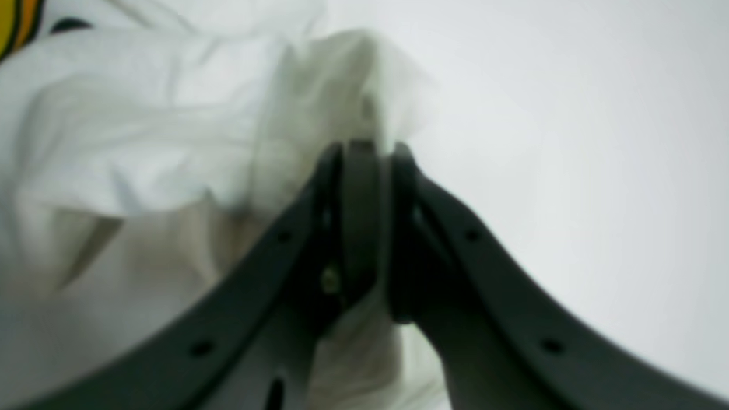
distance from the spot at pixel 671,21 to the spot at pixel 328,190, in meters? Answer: ~0.373 metres
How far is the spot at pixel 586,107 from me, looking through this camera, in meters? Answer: ~0.291 metres
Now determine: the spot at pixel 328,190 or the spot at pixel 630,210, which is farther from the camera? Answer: the spot at pixel 630,210
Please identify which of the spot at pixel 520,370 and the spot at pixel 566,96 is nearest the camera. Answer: the spot at pixel 520,370
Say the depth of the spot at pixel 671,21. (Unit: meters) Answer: ~0.330 metres
